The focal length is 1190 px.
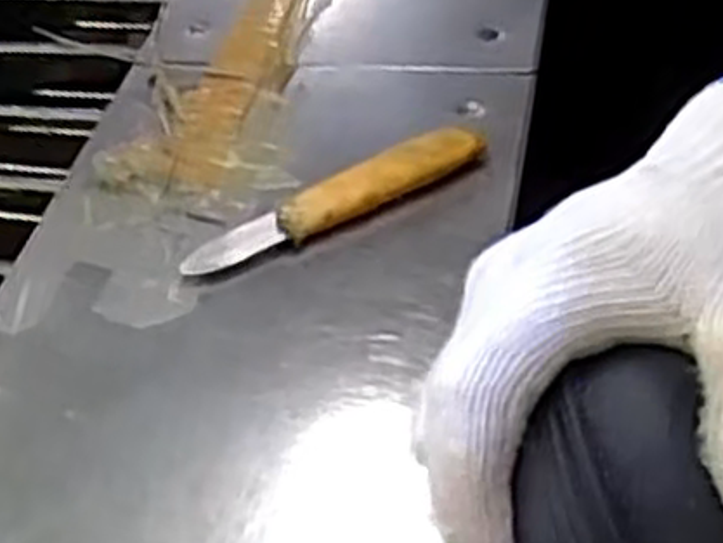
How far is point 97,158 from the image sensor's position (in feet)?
2.057

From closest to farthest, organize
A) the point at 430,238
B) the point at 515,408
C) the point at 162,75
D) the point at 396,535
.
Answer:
the point at 515,408 < the point at 396,535 < the point at 430,238 < the point at 162,75

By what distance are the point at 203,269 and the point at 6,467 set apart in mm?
129

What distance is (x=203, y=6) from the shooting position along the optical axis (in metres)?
0.732

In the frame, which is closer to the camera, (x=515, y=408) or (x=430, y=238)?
(x=515, y=408)

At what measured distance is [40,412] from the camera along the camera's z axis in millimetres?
503

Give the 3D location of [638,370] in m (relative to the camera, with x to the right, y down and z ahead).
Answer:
(0.067, 0.024, 0.310)

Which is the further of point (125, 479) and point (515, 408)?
point (125, 479)

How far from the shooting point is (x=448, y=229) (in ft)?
1.880

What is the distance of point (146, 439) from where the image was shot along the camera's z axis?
1.603ft

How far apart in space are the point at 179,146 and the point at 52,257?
10.3 cm

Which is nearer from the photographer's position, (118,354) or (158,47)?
(118,354)

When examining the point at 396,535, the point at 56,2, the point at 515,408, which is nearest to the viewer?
the point at 515,408

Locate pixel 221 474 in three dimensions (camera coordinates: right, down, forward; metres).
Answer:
(-0.056, 0.079, 0.472)

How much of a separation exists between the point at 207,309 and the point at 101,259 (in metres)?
0.065

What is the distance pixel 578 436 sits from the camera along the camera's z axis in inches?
11.79

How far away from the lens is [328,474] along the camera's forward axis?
1.507ft

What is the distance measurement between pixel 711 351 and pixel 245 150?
1.201ft

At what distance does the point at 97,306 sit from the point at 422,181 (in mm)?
168

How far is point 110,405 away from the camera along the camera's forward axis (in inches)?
19.82

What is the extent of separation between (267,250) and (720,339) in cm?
29.1

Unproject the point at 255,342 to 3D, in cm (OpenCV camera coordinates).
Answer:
(-4.8, 3.1, 52.6)

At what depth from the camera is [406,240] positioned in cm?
56.5
